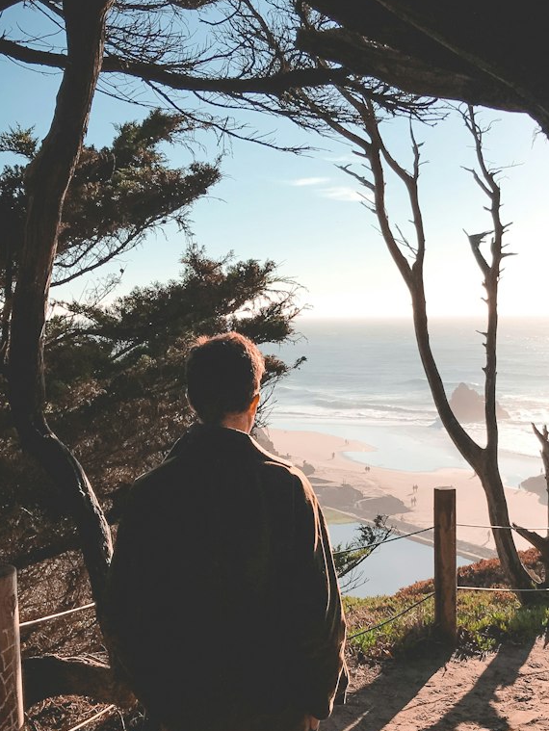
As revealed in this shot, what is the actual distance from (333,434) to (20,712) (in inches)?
2148

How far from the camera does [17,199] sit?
5996 millimetres

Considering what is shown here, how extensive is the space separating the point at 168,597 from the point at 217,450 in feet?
1.21

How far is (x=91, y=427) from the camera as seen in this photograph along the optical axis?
6.44 meters

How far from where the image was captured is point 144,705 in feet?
5.99

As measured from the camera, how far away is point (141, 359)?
22.7ft

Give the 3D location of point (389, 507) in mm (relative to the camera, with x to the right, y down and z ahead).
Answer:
(5512, 6808, 35571)

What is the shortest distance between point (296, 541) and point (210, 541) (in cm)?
20

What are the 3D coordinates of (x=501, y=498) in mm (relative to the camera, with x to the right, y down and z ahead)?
(3255, 1912, 10554)

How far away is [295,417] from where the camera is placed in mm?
66342

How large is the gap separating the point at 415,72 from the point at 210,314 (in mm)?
5561

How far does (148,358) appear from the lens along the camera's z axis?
6.87 meters

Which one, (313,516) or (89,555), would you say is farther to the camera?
(89,555)

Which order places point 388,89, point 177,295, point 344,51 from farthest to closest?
1. point 177,295
2. point 388,89
3. point 344,51

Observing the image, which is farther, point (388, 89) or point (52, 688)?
point (388, 89)

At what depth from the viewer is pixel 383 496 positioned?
121 ft

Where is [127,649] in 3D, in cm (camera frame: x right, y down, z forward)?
(-36, 70, 184)

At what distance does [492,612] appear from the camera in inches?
281

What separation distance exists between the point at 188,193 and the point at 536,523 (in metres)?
29.8

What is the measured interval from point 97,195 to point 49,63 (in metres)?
1.65

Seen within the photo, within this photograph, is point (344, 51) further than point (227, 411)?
Yes

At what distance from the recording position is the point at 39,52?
515 centimetres

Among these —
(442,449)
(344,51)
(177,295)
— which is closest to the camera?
(344,51)
